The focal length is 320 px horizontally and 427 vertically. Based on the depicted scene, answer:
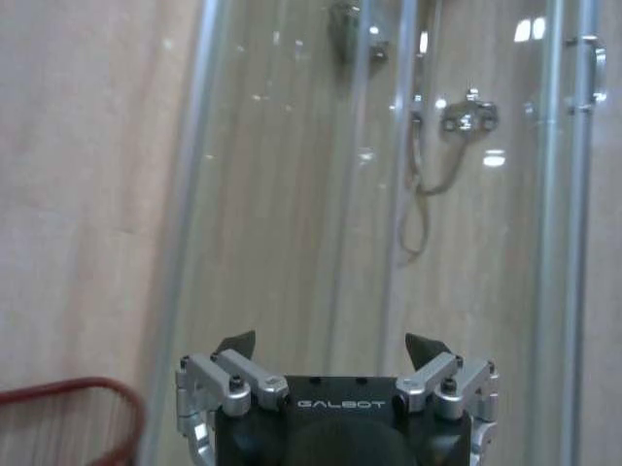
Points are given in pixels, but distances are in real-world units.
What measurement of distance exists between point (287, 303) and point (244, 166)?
0.52 m

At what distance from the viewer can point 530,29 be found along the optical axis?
1.24m

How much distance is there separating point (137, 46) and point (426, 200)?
1063 millimetres

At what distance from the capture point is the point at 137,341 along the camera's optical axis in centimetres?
66.9

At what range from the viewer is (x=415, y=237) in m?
1.29

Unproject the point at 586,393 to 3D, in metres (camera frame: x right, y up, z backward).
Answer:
(0.884, -0.378, -1.023)

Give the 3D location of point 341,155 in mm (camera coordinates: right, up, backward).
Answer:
(121, 286, -1447)

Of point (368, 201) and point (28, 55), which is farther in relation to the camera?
point (368, 201)

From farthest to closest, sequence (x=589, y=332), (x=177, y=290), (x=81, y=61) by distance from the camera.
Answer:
1. (x=589, y=332)
2. (x=177, y=290)
3. (x=81, y=61)

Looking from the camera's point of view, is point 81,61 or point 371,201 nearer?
point 81,61

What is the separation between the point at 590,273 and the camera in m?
1.07

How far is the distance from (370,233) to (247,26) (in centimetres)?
76.9

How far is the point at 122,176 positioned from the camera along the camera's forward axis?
62.3cm

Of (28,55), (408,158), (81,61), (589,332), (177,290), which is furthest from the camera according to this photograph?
(408,158)

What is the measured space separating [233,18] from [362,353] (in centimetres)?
99.9

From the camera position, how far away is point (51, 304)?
20.74 inches

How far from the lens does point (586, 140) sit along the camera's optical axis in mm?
817

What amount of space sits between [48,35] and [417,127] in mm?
1212

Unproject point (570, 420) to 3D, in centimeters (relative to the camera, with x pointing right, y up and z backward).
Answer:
(59.5, -31.8, -73.3)

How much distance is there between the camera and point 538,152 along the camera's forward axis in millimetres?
1173

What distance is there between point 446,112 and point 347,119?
0.42 metres

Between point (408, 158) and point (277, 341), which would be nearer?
point (277, 341)

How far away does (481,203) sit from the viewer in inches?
48.11
